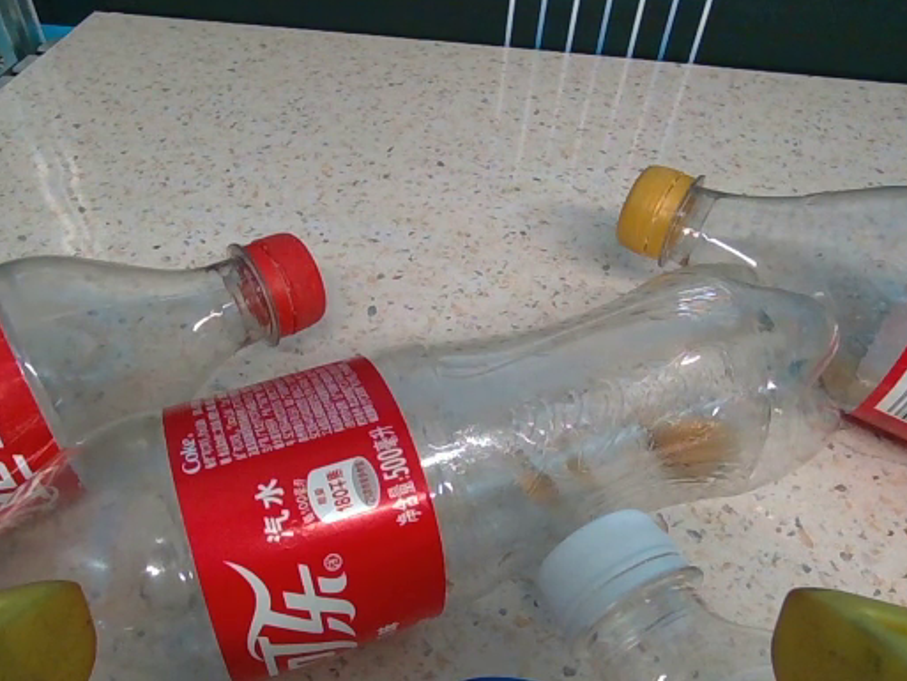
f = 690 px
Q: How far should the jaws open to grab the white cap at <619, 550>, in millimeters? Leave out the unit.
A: 15
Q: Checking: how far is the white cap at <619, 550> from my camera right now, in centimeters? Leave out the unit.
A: 14.1
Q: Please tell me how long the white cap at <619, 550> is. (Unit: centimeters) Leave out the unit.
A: 2.9
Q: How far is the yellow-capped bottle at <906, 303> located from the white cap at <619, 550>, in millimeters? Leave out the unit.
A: 110
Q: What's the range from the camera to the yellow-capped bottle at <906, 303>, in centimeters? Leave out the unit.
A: 18.0
